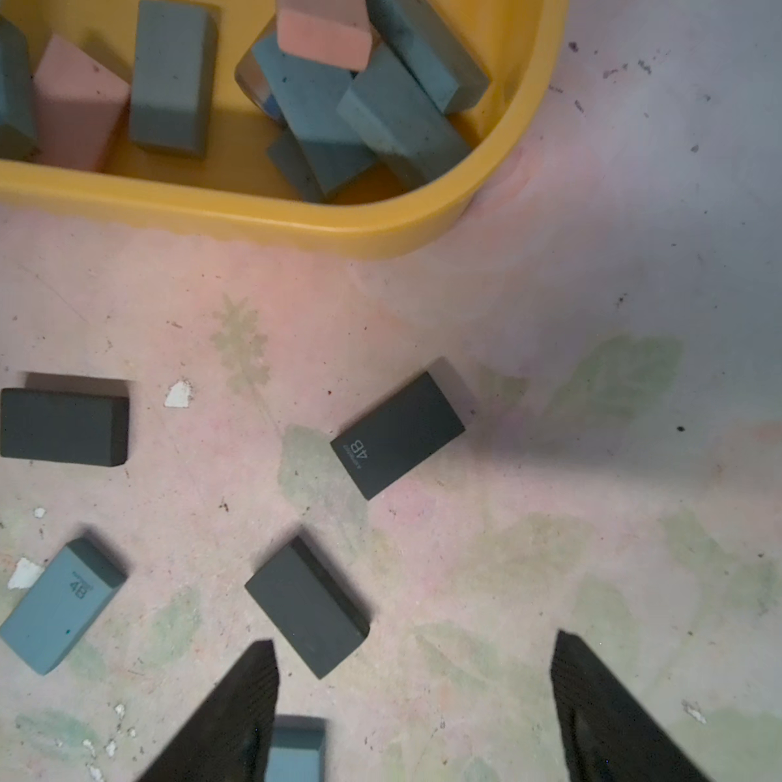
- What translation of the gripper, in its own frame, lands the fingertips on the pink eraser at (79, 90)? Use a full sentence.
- Shift 0.114 metres to the left, 0.111 metres up and 0.118 metres forward.
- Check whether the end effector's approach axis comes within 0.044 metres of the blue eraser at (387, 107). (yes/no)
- No.
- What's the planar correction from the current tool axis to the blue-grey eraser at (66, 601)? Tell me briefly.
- It's 0.131 metres to the left and 0.051 metres down.
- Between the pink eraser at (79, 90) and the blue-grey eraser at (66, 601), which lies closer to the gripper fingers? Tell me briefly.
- Nearer: the blue-grey eraser
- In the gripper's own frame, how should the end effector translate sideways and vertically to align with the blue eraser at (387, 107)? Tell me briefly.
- You'd move 0.006 metres to the left and 0.104 metres up.
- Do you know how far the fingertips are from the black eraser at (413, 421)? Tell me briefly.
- 0.080 metres from the fingertips.
